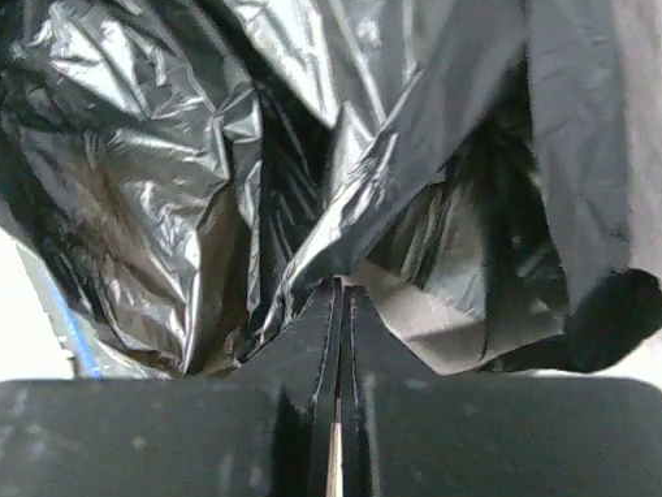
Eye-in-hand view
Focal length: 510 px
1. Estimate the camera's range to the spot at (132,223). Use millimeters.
192 millimeters
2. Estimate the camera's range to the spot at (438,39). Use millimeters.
121 millimeters
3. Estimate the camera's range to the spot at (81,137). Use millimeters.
203 millimeters
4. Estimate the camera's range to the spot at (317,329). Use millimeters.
105 millimeters
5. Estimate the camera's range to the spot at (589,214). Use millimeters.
126 millimeters
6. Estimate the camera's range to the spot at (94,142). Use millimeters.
200 millimeters
